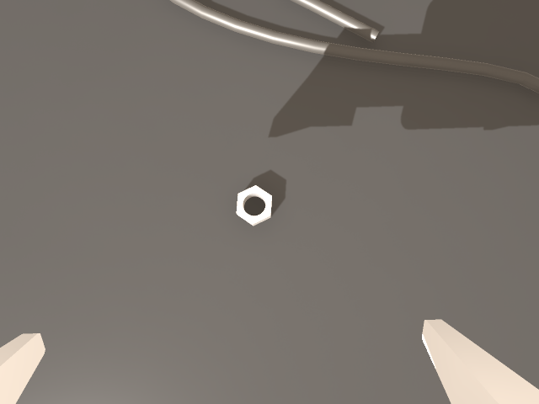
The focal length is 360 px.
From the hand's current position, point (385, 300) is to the right.
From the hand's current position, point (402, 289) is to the right.
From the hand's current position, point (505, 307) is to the right.
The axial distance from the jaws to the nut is 8.5 cm.
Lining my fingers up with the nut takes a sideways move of 0.3 cm to the right.
